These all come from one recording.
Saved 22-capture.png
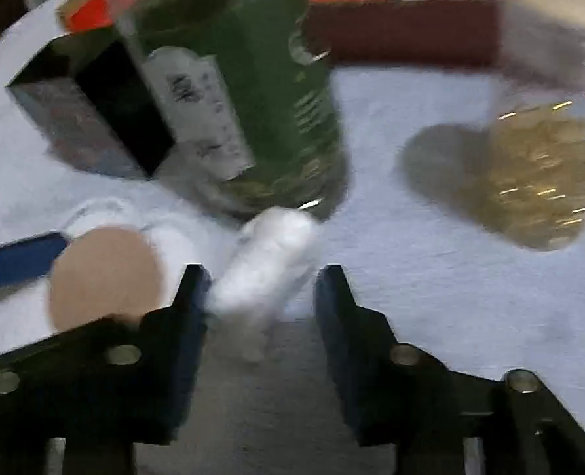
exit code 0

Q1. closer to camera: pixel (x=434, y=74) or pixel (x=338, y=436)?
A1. Pixel (x=338, y=436)

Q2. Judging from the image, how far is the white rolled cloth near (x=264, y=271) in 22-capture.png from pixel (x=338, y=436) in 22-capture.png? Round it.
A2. About 2 inches

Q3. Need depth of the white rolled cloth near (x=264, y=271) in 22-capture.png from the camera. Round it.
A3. About 4 inches

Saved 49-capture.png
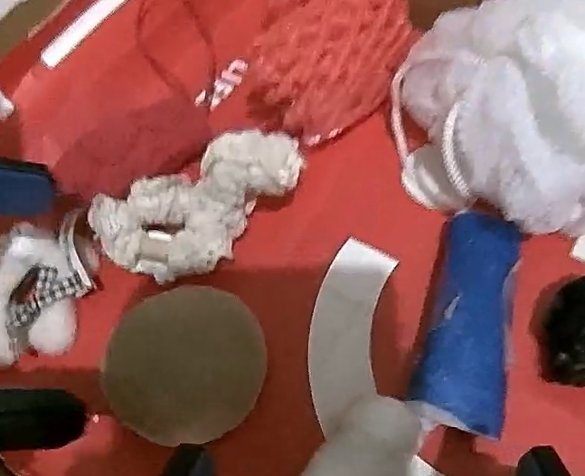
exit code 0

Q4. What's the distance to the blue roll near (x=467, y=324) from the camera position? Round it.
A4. About 6 inches

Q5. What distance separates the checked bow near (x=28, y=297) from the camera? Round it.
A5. About 8 inches

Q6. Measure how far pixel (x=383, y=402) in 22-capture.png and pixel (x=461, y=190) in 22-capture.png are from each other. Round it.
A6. About 3 inches

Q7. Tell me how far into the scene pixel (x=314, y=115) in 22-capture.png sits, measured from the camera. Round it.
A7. About 4 inches

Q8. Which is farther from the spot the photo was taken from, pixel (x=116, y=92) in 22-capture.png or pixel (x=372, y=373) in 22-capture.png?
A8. Pixel (x=116, y=92) in 22-capture.png

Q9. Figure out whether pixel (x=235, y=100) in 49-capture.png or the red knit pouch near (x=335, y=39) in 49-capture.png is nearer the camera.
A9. The red knit pouch near (x=335, y=39) in 49-capture.png

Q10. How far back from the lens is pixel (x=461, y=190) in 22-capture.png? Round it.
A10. About 5 inches

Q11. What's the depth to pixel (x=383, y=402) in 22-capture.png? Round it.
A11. About 3 inches

